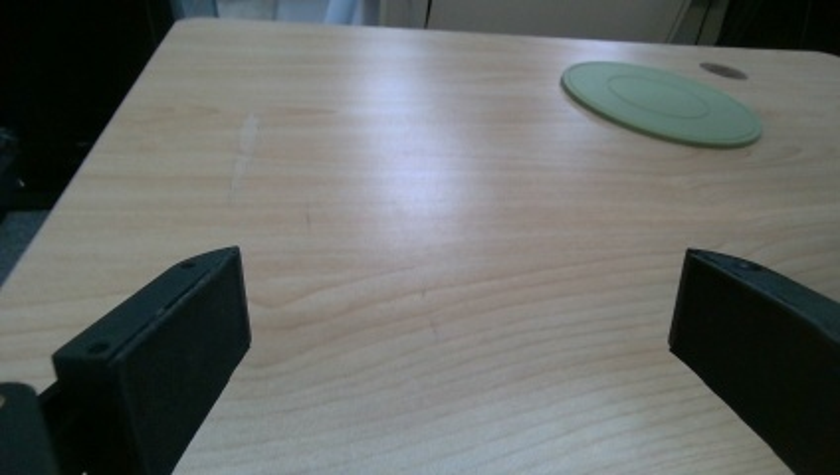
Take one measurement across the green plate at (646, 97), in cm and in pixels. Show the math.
Actual span ≈ 15.6 cm
Edges: (566, 72), (757, 136)
Span in the image = √((757 - 566)² + (136 - 72)²) = 201 px
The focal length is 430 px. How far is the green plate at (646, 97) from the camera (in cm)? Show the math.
Depth = focal length × actual span / span in the image = 430 × 15.6 / 201 = 33.4 cm
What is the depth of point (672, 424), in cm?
14.1
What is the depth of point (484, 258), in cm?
19.1
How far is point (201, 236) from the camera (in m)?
0.180
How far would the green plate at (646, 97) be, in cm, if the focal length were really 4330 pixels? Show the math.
Depth = focal length × actual span / span in the image = 4330 × 15.6 / 201 = 336.1 cm
